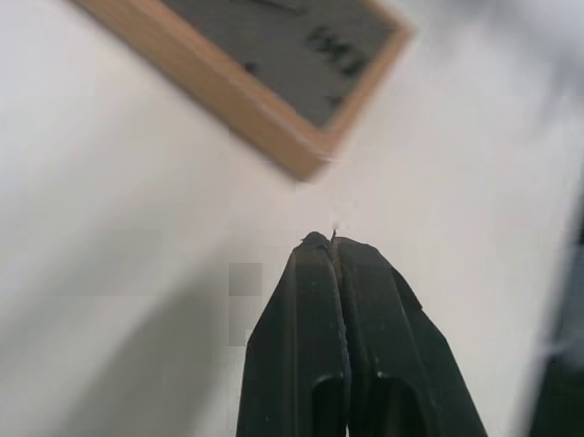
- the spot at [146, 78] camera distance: 6.2 inches
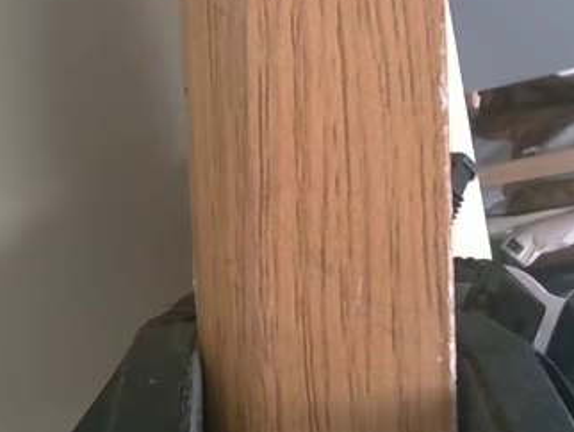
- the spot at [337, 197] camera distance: 2.7 inches
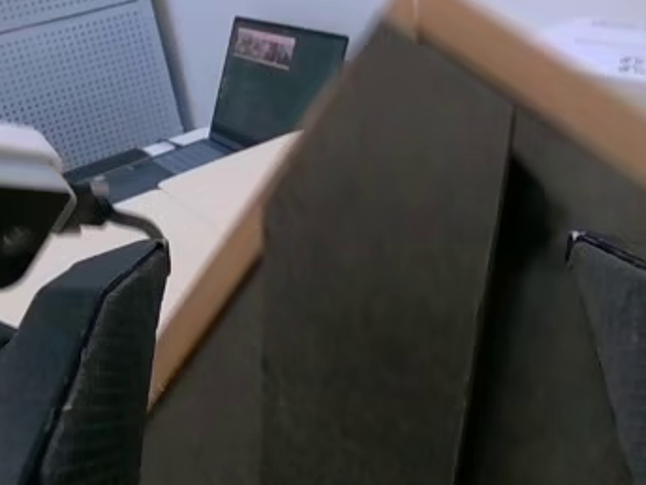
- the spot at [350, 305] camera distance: 5.6 inches
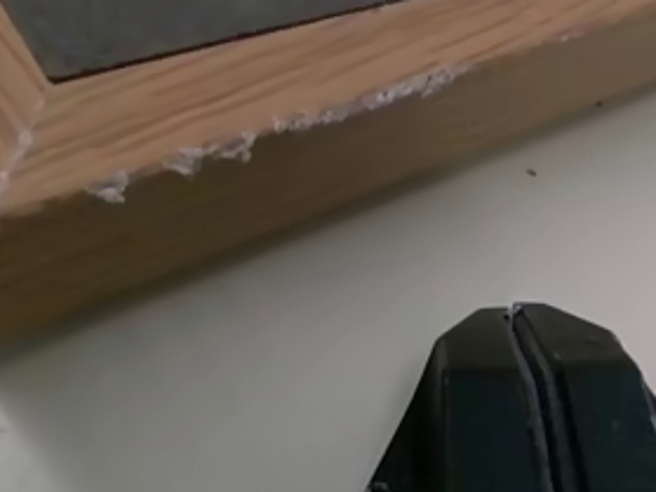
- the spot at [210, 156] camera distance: 3.3 inches
